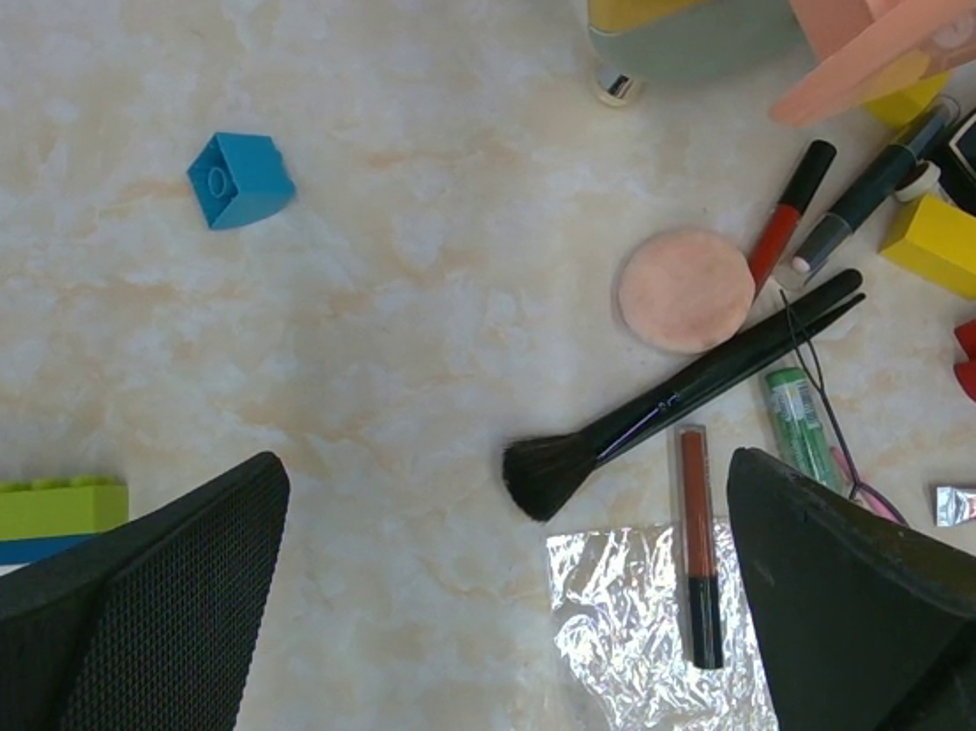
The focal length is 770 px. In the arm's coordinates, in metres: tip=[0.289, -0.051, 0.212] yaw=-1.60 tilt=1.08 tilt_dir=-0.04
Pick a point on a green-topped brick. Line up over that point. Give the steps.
Green-topped brick: pixel (2, 511)
Going straight down, the gripper lands at: (494, 504)
Gap right in the image ≈ -0.197 m
Gap up in the image ≈ -0.006 m
Image right, in the arm's axes = (cos(yaw), sin(yaw)) = (cos(-1.60), sin(-1.60)) = (-0.029, -1.000)
Image up, in the arm's axes = (-sin(yaw), cos(yaw)) = (1.000, -0.029)
Move = gap right · image right + gap up · image up = -0.197 · (-0.029, -1.000) + (-0.006) · (1.000, -0.029) = (0.000, 0.197) m
New position = tip + move = (0.289, -0.051) + (0.000, 0.197) = (0.289, 0.146) m
Length of the move = √(0.000² + 0.197²) = 0.197 m
Lined up before the move (within 0.02 m)? 0.197 ≥ 0.02, so no
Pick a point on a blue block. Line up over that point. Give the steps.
Blue block: pixel (237, 173)
Going straight down, the gripper lands at: (494, 504)
Gap right in the image ≈ -0.112 m
Gap up in the image ≈ 0.139 m
Image right, in the arm's axes = (cos(yaw), sin(yaw)) = (cos(-1.60), sin(-1.60)) = (-0.029, -1.000)
Image up, in the arm's axes = (-sin(yaw), cos(yaw)) = (1.000, -0.029)
Move = gap right · image right + gap up · image up = -0.112 · (-0.029, -1.000) + 0.139 · (1.000, -0.029) = (0.142, 0.108) m
New position = tip + move = (0.289, -0.051) + (0.142, 0.108) = (0.431, 0.057) m
Length of the move = √(0.142² + 0.108²) = 0.178 m
Lined up before the move (within 0.02 m)? 0.178 ≥ 0.02, so no
